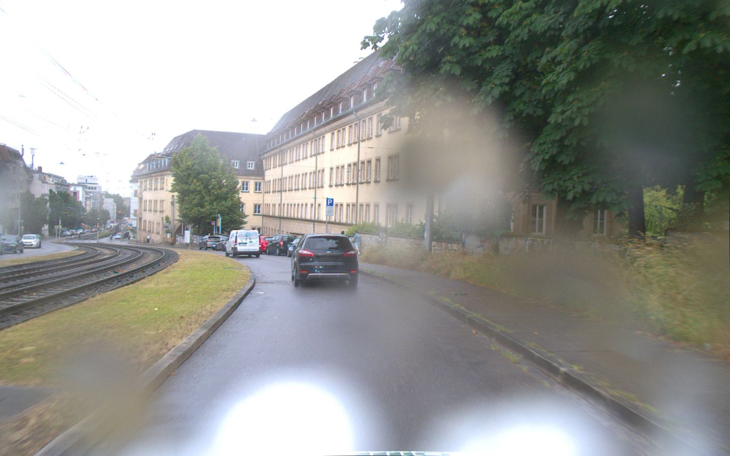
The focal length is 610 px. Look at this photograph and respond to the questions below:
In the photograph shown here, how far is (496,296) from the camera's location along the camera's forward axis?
13.3m

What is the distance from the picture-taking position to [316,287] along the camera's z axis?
54.6ft

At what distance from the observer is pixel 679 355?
6.98 meters

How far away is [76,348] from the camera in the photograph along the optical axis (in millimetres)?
7402

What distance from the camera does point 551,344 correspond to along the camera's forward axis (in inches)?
299

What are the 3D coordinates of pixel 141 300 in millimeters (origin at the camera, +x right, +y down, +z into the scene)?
(-4716, 1495, 12623)

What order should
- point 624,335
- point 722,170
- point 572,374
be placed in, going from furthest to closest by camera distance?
1. point 722,170
2. point 624,335
3. point 572,374

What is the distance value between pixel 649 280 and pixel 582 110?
3718mm

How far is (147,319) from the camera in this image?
9477 mm

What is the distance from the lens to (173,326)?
8777 mm

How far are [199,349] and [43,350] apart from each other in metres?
1.81

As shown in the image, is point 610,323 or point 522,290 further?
point 522,290

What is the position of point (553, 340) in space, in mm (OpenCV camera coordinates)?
(2348, 1425, 7918)

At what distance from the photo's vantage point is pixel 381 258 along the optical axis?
28404 mm

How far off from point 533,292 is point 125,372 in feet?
30.5

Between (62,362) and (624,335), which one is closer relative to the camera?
(62,362)

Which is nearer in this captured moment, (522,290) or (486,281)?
(522,290)

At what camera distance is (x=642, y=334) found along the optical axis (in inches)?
331

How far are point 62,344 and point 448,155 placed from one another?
35.2 metres

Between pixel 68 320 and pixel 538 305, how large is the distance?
8101 mm

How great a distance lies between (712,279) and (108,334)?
8.57 metres

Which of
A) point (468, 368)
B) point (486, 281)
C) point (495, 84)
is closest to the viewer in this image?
point (468, 368)

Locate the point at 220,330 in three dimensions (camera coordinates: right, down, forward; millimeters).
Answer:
(-2309, 1558, 9425)
